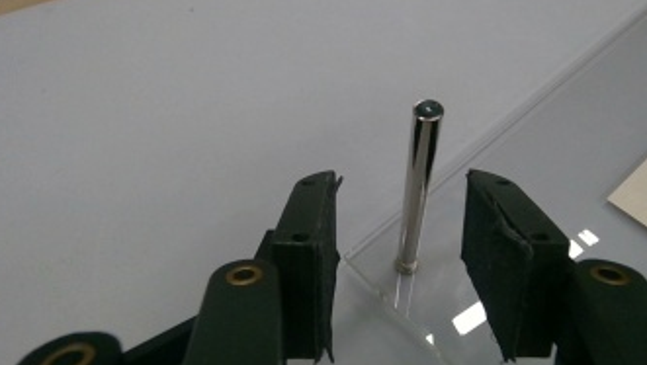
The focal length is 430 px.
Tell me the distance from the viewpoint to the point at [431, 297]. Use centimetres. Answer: About 13.0 cm
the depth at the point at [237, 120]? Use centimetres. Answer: About 18.6 cm
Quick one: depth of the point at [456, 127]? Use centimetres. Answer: About 17.2 cm
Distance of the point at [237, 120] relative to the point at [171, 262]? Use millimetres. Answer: About 68 mm
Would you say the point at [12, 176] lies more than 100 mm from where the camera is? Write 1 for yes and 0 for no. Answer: 1
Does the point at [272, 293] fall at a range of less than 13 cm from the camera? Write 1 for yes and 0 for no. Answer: 1
